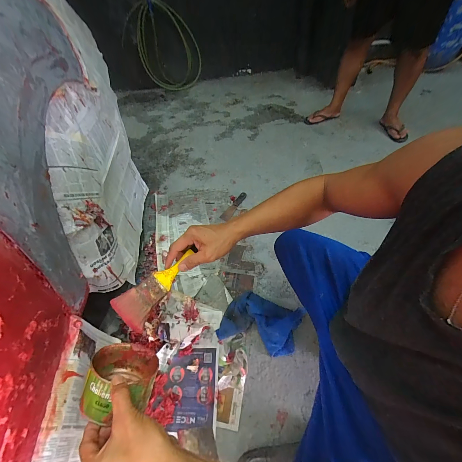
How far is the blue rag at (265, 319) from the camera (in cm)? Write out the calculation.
Edge pixels: (220, 321), (294, 344)
True size across the view ≈ 25.9 cm
Size in the image = √((294 - 220)² + (344 - 321)²) = 77 px
Focal length ≈ 230 px
Depth = focal length × true size / size in the image = 230 × 25.9 / 77 = 77.4 cm
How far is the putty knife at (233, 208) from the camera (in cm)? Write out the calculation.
Edge pixels: (246, 193), (222, 220)
True size across the view ≈ 18.1 cm
Size in the image = √((246 - 222)² + (220 - 193)²) = 36 px
Depth = focal length × true size / size in the image = 230 × 18.1 / 36 = 115.6 cm
